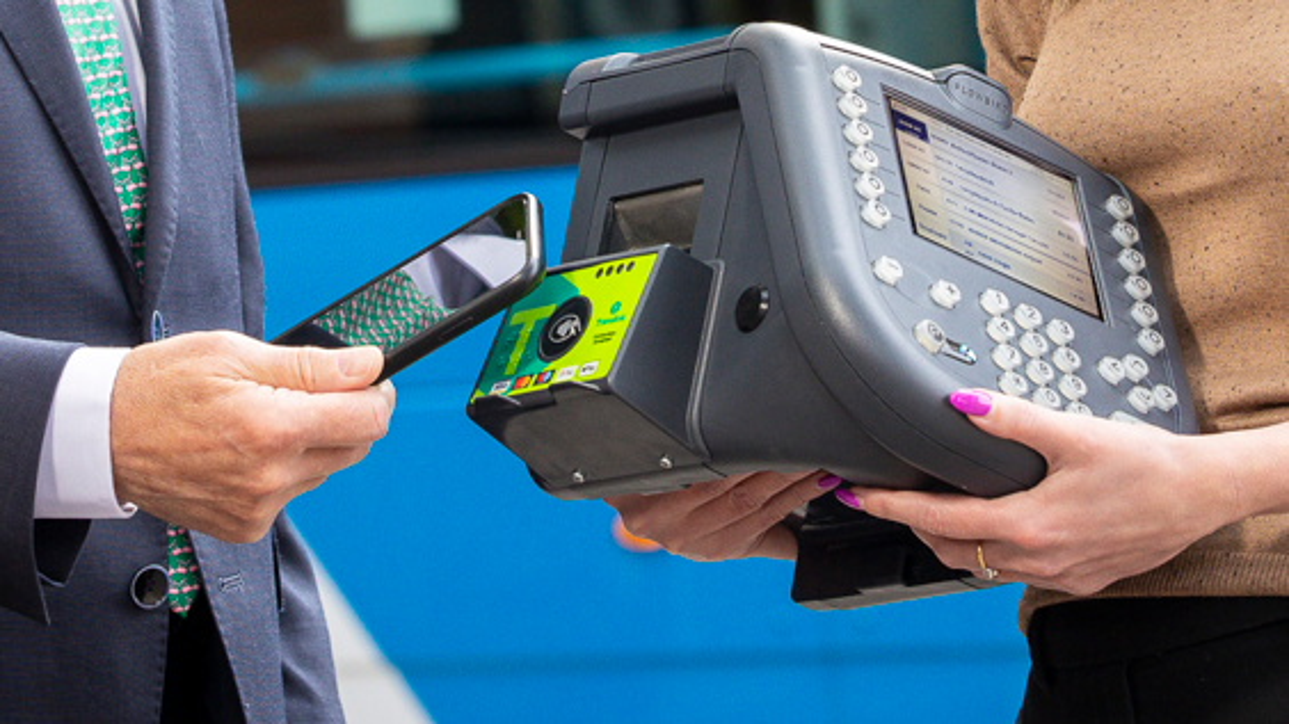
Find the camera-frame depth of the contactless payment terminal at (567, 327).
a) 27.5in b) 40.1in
b) 40.1in
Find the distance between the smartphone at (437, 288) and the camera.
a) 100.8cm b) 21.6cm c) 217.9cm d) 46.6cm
a) 100.8cm
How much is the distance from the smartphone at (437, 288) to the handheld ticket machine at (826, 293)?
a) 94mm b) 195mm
b) 195mm
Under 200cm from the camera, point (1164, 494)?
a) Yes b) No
a) Yes
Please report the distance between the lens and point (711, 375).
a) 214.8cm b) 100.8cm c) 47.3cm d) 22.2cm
b) 100.8cm
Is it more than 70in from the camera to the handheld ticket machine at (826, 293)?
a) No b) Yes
a) No
